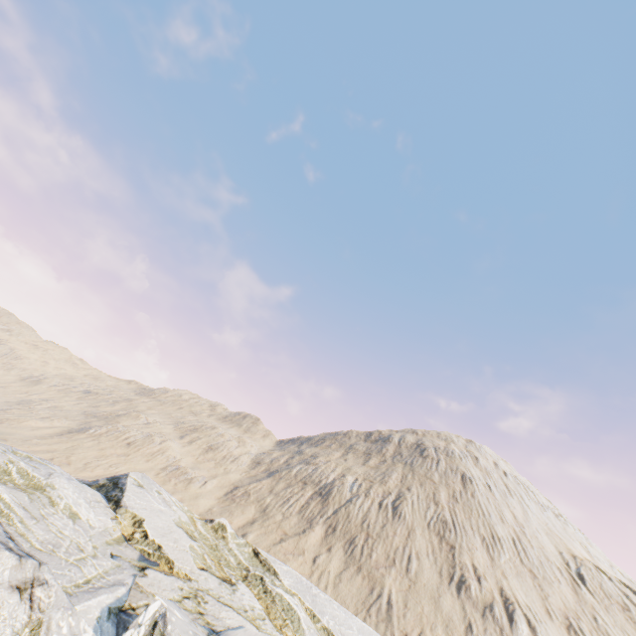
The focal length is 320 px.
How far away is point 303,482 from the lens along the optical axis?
67000 millimetres

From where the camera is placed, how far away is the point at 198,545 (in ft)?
49.3

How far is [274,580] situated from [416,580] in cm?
3961

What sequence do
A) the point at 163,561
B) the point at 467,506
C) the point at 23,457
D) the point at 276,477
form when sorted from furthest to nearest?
the point at 276,477
the point at 467,506
the point at 23,457
the point at 163,561

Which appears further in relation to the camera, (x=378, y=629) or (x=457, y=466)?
(x=457, y=466)

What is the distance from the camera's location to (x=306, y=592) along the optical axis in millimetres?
16406

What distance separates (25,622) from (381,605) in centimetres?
4642

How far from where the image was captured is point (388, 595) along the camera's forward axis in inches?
1603

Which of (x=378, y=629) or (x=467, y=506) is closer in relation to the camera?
(x=378, y=629)

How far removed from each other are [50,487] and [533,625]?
183 ft

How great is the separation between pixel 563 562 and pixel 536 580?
39.7ft

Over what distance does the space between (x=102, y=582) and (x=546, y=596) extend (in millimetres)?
62523

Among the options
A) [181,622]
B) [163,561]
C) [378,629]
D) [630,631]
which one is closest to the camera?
[181,622]

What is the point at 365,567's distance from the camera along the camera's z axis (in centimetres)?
4500

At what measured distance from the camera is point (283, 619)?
14344 millimetres

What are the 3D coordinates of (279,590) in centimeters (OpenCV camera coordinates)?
(-185, 1320, 1538)

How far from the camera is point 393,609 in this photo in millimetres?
38656

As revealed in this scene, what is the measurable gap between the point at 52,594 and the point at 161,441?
77.7 metres

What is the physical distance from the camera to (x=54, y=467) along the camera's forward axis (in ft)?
49.1

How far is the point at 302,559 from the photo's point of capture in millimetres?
44938

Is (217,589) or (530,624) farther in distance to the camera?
(530,624)

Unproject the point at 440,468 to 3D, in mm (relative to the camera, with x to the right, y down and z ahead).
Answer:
(28415, 34857, 73625)

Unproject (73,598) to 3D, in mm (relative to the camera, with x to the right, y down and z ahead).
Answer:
(-6764, 7752, 8781)
